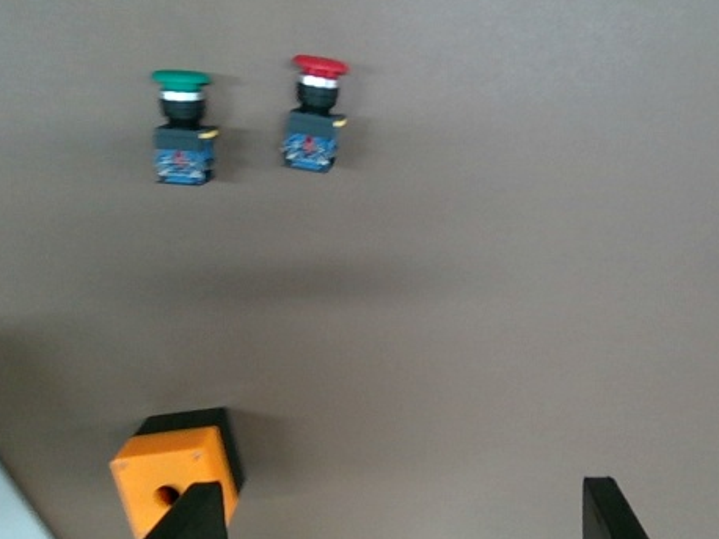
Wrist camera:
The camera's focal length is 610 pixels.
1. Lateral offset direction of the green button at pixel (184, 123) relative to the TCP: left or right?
left
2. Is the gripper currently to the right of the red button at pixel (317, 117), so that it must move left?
yes
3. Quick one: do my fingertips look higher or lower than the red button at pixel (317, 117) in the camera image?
lower
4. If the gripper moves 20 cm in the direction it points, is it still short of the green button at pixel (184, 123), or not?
yes
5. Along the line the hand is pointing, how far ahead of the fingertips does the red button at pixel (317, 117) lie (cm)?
28.5
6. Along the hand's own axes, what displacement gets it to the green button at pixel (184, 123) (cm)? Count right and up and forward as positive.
(-17.3, 13.1, 28.8)
